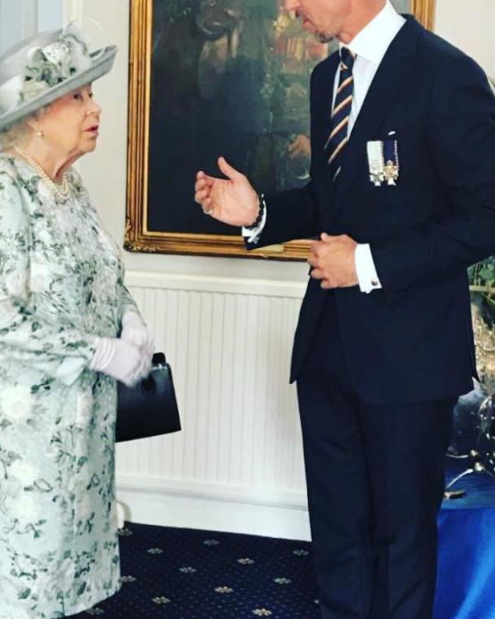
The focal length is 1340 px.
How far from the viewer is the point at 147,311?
4.78m

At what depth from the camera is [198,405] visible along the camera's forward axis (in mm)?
4781

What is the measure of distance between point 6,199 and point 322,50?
2.21 metres

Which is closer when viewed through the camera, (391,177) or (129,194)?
(391,177)

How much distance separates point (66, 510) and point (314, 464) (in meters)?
0.63

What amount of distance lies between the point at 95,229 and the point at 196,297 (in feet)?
6.06

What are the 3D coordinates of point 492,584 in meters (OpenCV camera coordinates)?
(0.68, 0.76, 3.75)

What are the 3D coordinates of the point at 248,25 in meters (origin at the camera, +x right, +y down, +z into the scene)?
(0.00, -0.97, 4.60)

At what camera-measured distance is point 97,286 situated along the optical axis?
111 inches

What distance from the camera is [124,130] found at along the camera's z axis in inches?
189

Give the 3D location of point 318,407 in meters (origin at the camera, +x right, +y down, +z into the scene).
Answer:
(0.16, 0.22, 3.02)

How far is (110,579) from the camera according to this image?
2898 millimetres

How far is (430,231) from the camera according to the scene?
109 inches

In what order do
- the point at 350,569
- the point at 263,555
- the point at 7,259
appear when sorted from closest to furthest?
1. the point at 7,259
2. the point at 350,569
3. the point at 263,555

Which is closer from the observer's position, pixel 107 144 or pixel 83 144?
pixel 83 144

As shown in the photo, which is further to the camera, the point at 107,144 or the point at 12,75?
the point at 107,144

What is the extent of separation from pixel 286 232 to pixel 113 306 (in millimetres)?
521

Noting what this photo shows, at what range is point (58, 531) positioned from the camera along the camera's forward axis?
270 cm

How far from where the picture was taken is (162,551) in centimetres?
457

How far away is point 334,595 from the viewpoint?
3.07 metres

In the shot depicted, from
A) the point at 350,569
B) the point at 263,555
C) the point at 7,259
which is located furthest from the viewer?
the point at 263,555

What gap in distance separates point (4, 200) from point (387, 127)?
0.82m

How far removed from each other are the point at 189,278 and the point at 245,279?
0.20 meters
